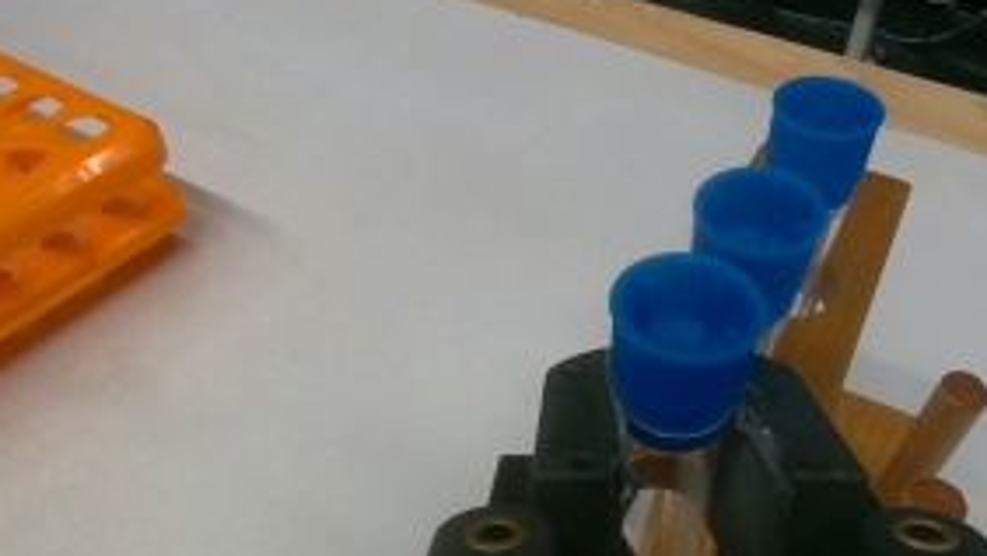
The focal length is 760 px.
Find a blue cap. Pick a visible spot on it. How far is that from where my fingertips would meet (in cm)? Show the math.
Where the fingertips would meet: pixel (650, 421), depth ≈ 11.2 cm
Blue cap: pixel (757, 211), depth ≈ 7.9 cm
Forward = object depth - fingertip depth = 7.9 - 11.2 = -3.3 cm
Right of the fingertips ≈ 0.9 cm
Down from the fingertips ≈ -2.4 cm
Total distance = sqrt(forward^2 + right^2 + down^2) = sqrt((-3.3)^2 + 0.9^2 + (-2.4)^2) = 4.2 cm
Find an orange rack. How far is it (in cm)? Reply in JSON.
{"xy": [12, 194], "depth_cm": 21.3}
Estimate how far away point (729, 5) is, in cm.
184.9
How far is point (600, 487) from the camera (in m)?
0.075
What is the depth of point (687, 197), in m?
0.304
